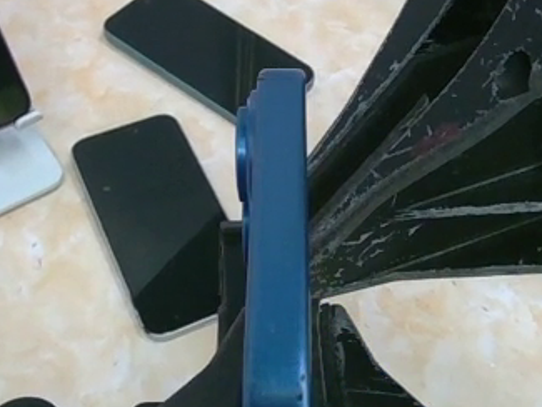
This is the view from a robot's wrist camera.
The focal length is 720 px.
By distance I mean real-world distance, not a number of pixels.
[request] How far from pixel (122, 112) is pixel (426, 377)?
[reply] 261 mm
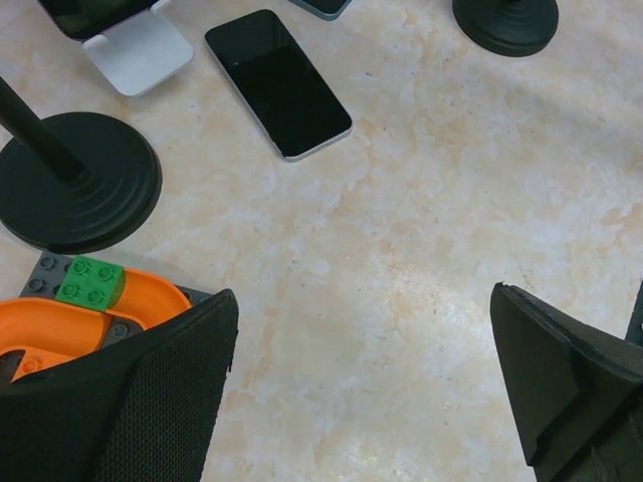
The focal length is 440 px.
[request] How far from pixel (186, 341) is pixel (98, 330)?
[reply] 219 mm
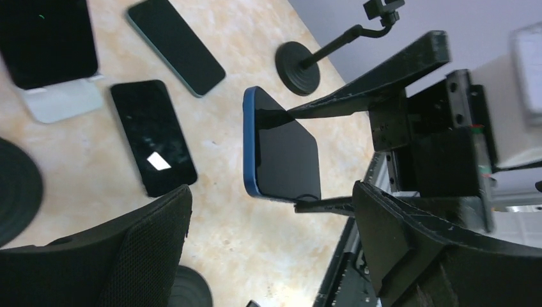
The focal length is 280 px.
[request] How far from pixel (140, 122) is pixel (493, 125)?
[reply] 344 mm
